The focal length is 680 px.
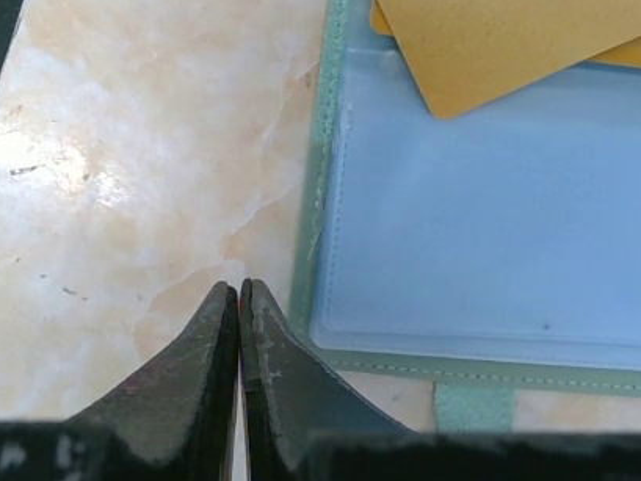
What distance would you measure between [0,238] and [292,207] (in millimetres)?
70

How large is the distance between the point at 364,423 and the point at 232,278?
9.5cm

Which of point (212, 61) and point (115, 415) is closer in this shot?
point (115, 415)

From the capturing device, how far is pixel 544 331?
0.583ft

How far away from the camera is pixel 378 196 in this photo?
163mm

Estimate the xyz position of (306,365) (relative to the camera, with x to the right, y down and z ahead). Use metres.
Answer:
(-0.002, 0.018, 0.097)

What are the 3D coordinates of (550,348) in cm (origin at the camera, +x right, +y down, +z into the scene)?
(5.8, 2.7, 18.0)

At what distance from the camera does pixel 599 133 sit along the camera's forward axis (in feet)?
0.53

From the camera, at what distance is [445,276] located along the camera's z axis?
0.17m

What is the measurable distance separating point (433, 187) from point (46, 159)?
9.1 cm

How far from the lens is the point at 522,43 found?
14.2 centimetres

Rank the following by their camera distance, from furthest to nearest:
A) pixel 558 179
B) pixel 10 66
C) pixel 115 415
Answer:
pixel 558 179 > pixel 10 66 > pixel 115 415

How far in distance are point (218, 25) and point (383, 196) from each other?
0.06 meters

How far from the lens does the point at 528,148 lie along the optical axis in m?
0.16

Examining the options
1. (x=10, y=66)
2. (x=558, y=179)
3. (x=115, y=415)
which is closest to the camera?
(x=115, y=415)

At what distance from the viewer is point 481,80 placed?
0.482 ft

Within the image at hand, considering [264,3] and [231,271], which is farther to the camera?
[231,271]

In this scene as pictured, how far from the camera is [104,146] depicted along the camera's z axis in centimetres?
15.2

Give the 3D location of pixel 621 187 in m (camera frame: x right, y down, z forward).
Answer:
(0.071, -0.013, 0.167)

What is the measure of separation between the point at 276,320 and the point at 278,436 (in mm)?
46

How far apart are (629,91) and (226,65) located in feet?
0.30

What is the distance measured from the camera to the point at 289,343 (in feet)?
0.35
